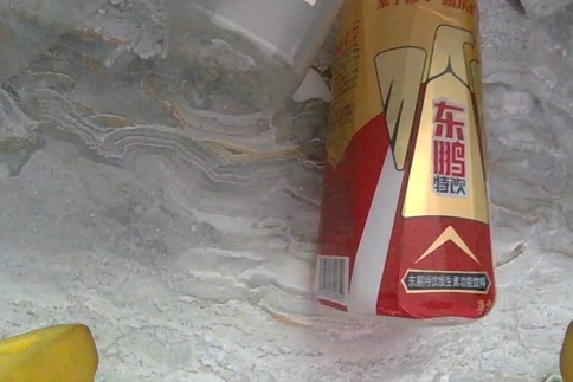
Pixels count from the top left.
Question: How far must I push the gripper forward so the fingertips line up with the red label located at (410, 127), in m?
Answer: 0.098 m

Question: How far must the end effector travel sideways and vertically to aim directly at the red label located at (410, 127), in m?
Answer: Right by 0.032 m and up by 0.012 m

